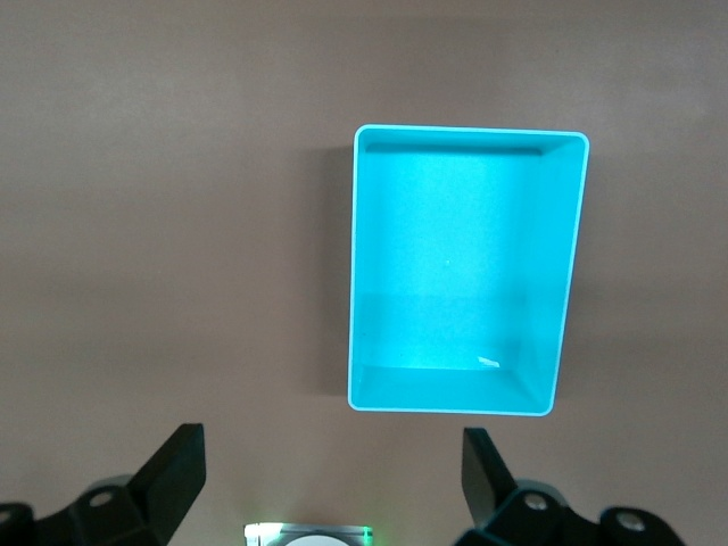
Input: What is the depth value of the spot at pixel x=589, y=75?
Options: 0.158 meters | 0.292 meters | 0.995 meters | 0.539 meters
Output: 0.539 meters
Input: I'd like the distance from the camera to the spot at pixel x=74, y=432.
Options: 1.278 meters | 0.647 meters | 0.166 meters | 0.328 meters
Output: 0.647 meters
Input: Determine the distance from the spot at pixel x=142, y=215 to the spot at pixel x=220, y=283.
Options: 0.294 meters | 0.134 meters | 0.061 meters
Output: 0.134 meters
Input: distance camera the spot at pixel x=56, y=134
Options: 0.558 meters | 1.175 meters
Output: 0.558 meters
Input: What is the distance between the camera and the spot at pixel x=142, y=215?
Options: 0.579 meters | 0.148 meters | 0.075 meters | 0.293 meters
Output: 0.579 meters
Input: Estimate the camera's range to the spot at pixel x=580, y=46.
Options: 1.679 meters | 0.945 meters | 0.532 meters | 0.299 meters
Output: 0.532 meters
